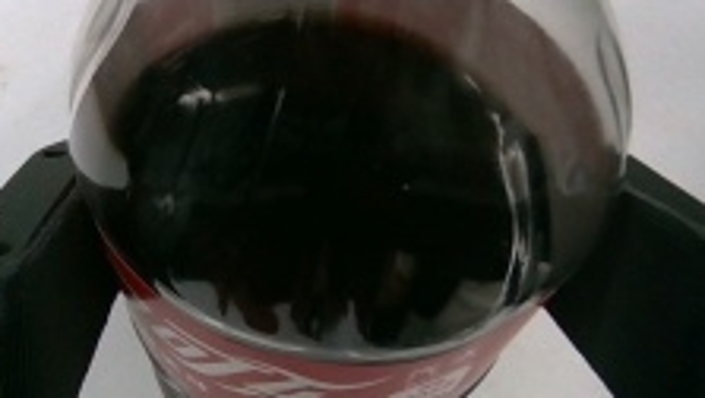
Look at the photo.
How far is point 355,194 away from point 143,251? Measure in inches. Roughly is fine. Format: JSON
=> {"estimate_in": 1}
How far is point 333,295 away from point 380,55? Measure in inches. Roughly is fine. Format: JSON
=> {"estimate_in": 1}
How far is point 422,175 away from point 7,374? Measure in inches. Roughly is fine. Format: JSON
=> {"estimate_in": 2}
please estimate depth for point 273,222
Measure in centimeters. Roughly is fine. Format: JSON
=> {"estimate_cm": 7}
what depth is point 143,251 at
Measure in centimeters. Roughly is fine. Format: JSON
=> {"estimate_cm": 7}
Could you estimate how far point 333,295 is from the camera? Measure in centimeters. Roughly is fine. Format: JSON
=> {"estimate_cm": 7}
